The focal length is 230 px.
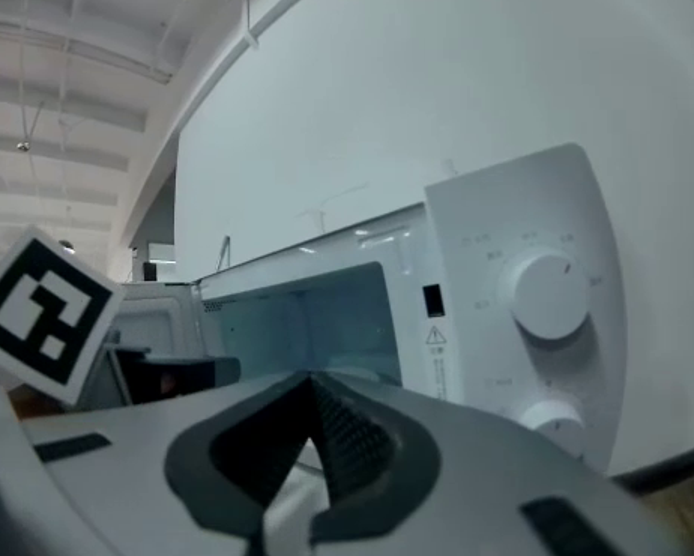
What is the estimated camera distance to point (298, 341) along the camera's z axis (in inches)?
18.46

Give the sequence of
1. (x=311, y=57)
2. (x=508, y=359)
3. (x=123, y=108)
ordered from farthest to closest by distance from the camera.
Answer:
1. (x=123, y=108)
2. (x=311, y=57)
3. (x=508, y=359)

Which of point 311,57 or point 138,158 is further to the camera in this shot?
point 138,158

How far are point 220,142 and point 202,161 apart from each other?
0.678 feet

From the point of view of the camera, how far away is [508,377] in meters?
0.107

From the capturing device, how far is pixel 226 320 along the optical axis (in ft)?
1.049

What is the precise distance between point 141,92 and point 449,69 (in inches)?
143.72

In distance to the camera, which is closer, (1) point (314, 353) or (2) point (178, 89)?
(1) point (314, 353)

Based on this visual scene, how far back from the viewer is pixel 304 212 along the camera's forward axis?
64.3 cm

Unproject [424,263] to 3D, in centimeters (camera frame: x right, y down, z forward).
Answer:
(5.1, -0.9, 14.9)

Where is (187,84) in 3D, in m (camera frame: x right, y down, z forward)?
(-1.296, -1.624, 1.223)

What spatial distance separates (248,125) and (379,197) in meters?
0.737

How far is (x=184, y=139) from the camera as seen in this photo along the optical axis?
1.233 meters

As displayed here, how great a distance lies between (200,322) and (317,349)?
26.5 cm

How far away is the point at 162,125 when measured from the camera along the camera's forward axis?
4.872 feet

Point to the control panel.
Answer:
[537, 304]

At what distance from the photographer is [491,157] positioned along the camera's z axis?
1.283ft

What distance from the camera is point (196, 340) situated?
0.269 m
